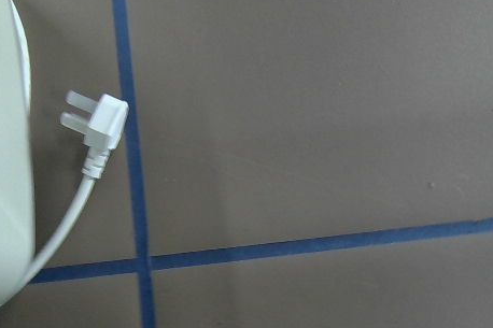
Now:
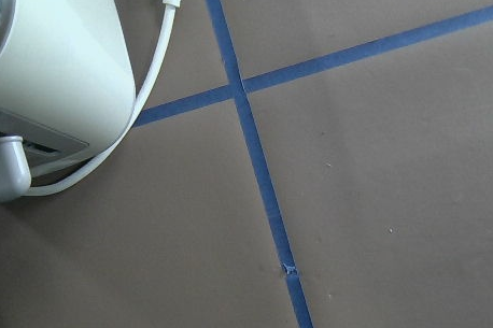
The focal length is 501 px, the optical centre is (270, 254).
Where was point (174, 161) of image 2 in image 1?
[63, 325]
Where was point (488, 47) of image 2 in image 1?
[395, 268]
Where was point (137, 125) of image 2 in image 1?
[34, 282]
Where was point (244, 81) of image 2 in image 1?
[151, 257]
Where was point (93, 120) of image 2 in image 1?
out of view
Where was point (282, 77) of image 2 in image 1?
[189, 261]
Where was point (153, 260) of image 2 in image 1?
out of view
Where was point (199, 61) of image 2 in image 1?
[110, 230]
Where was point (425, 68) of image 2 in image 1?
[332, 277]
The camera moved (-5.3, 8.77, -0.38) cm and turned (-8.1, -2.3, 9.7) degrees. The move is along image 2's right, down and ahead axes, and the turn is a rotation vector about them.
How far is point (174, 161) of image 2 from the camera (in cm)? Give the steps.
In image 1: (63, 325)
Lens distortion: small
Without the rotation = (63, 325) rotated by (8.1, 2.3, -9.7) degrees = (97, 285)
Shift in y = 285 - 161 = 124 px
Pixels from centre = 285 - 254 = 31 px
Depth = (focal length · move down - pixels from centre · move ahead) / shift = (501 · 8.77 - 31 · (-0.38)) / 124 = (4393.77 - (-11.78)) / 124 = 4405.55 / 124 = 35.5 cm
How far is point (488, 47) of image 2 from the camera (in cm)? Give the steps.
In image 1: (395, 268)
Lens distortion: small
Without the rotation = (395, 268) rotated by (8.1, 2.3, -9.7) degrees = (412, 174)
Shift in y = 174 - 47 = 127 px
Pixels from centre = 174 - 254 = -80 px
Depth = (focal length · move down - pixels from centre · move ahead) / shift = (501 · 8.77 - (-80) · (-0.38)) / 127 = (4393.77 - 30.4) / 127 = 4363.37 / 127 = 34.4 cm
